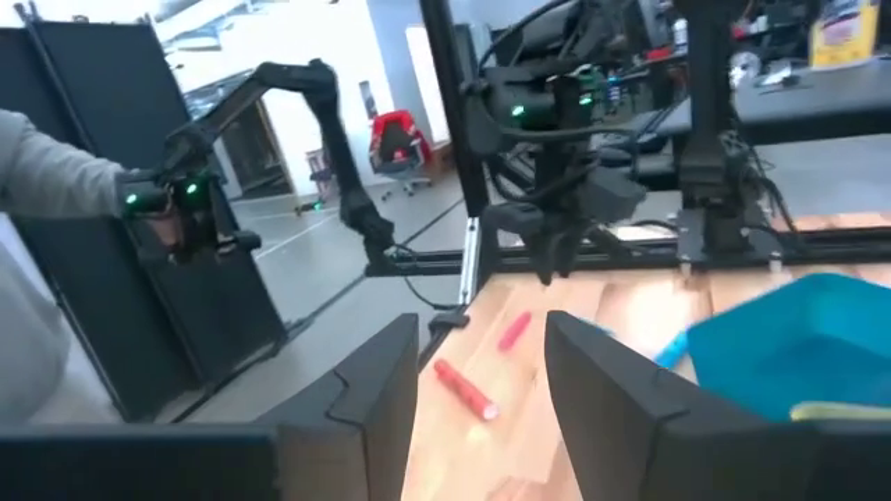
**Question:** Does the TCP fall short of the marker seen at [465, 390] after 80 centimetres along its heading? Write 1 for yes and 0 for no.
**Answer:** 0

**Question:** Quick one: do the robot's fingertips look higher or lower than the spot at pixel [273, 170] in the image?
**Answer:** lower

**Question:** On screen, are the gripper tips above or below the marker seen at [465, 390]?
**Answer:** above

